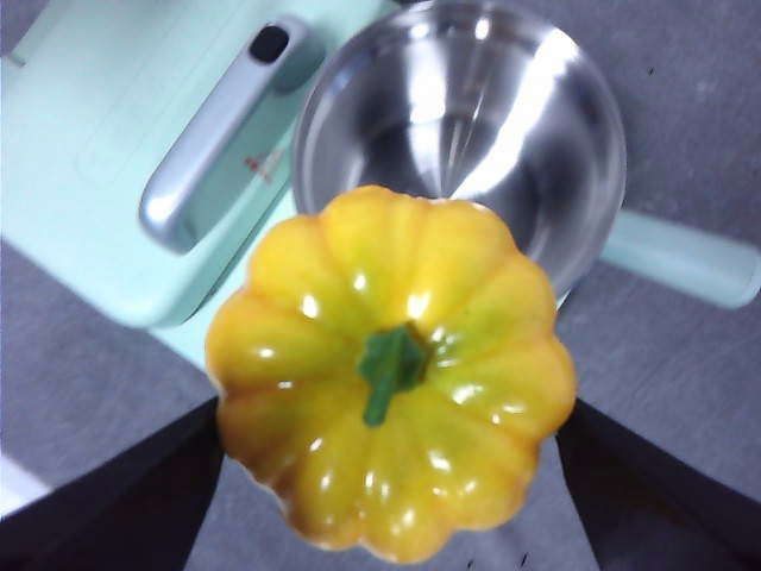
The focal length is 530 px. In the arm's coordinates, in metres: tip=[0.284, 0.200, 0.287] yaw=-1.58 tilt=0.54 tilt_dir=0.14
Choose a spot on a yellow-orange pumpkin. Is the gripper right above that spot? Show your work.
Yellow-orange pumpkin: at (392, 368)
Where the gripper would land: (394, 412)
Gap right in the image ~ 0.002 m
Gap up in the image ~ 0.010 m
Image right, in the arm's axes = (cos(yaw), sin(yaw)) = (cos(-1.58), sin(-1.58)) = (-0.009, -1.000)
Image up, in the arm's axes = (-sin(yaw), cos(yaw)) = (1.000, -0.009)
Move = gap right * image right + gap up * image up = 0.002 * (-0.009, -1.000) + 0.010 * (1.000, -0.009) = (0.010, -0.002) m
Target = tip + move = (0.284, 0.200) + (0.010, -0.002) = (0.294, 0.198) m
Distance to move = sqrt(0.010**2 + (-0.002)**2) = 0.010 m
Lined up (within 0.02 m)? 0.010 < 0.02, so yes
